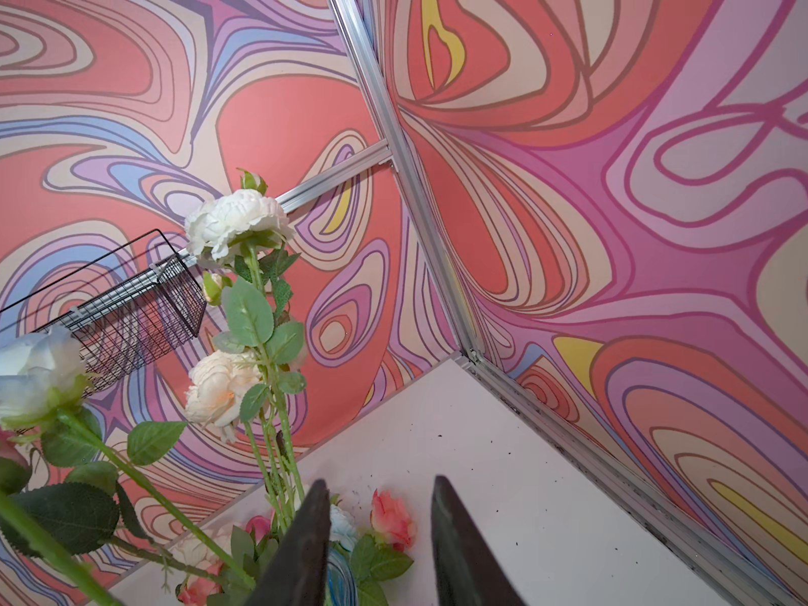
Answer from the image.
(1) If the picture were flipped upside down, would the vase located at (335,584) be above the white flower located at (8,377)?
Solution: Yes.
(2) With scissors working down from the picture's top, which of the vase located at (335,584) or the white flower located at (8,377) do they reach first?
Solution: The white flower.
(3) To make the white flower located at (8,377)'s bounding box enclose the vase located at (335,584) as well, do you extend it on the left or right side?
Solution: Right.
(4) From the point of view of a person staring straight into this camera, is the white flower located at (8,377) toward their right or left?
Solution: Right.
